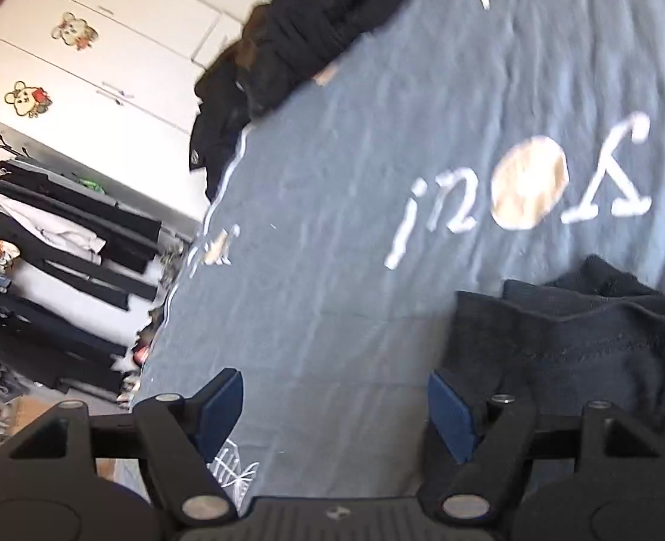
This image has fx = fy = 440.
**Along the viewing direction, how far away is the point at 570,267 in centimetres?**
Approx. 22.4 centimetres

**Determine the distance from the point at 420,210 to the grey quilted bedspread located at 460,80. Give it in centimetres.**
Approx. 13.8 centimetres

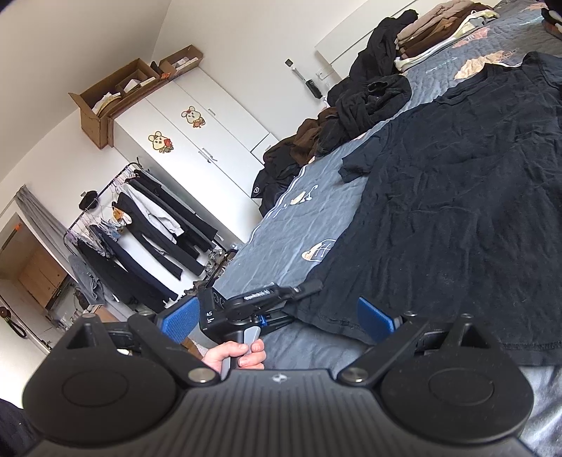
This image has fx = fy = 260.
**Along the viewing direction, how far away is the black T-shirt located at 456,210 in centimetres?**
Approx. 28.3 centimetres

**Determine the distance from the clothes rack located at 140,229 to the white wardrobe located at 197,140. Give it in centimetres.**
Approx. 97.3 centimetres

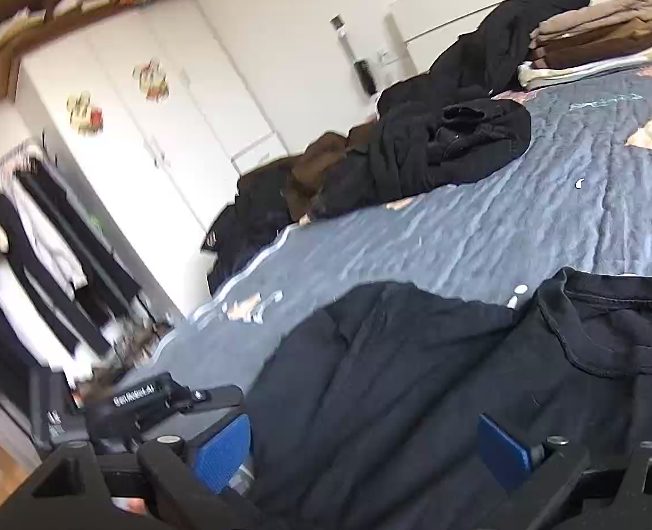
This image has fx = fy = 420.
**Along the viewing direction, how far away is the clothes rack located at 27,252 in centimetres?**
Approx. 172.6 centimetres

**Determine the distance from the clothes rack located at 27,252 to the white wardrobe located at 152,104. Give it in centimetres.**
Approx. 103.6 centimetres

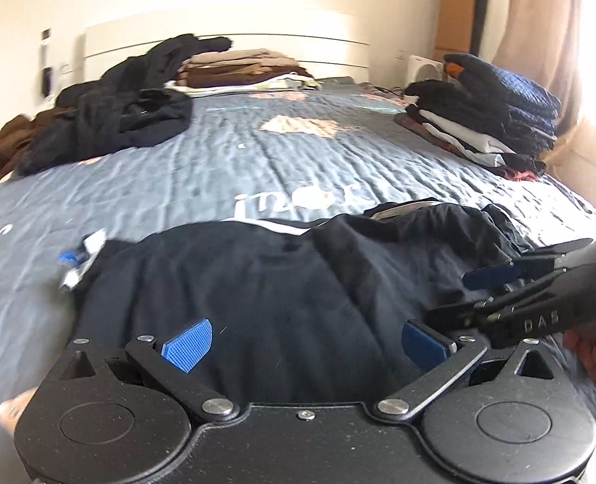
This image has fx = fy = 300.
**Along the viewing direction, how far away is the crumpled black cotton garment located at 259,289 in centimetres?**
Approx. 25.4 centimetres

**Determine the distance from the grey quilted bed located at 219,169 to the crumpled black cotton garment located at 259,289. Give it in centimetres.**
Approx. 30.0 centimetres

